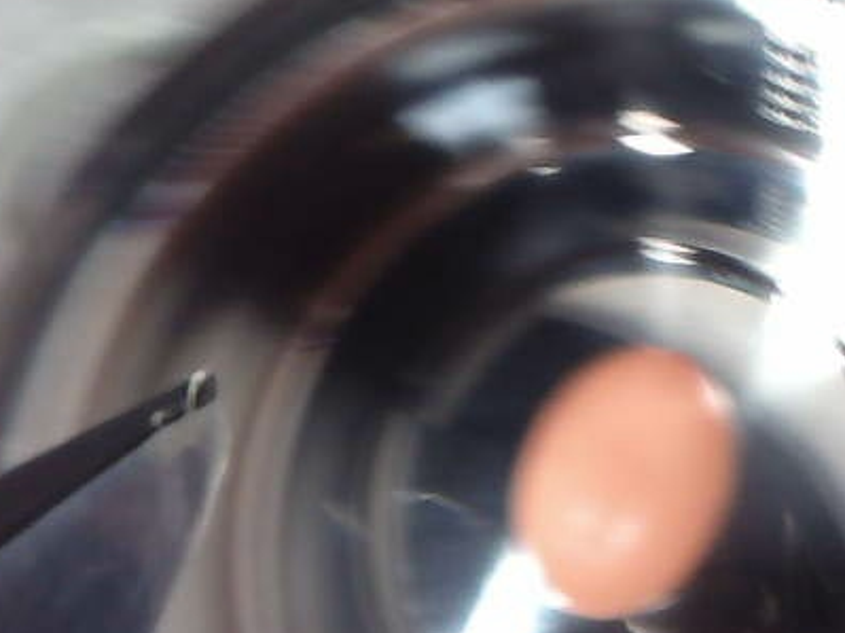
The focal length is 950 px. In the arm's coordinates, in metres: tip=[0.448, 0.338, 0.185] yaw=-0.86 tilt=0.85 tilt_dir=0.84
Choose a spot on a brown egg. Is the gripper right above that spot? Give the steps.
Brown egg: at (625, 464)
Where the gripper would land: (605, 498)
Offset right in the image ≈ 0.004 m
Offset up in the image ≈ 0.007 m
Image right, in the arm's axes = (cos(yaw), sin(yaw)) = (cos(-0.86), sin(-0.86)) = (0.652, -0.758)
Image up, in the arm's axes = (-sin(yaw), cos(yaw)) = (0.758, 0.652)
Move = offset right · image right + offset up · image up = 0.004 · (0.652, -0.758) + 0.007 · (0.758, 0.652) = (0.008, 0.002) m
Goal = tip + move = (0.448, 0.338) + (0.008, 0.002) = (0.456, 0.340) m
Length of the move = √(0.008² + 0.002²) = 0.008 m
Lined up (within 0.02 m)? 0.008 < 0.02, so yes
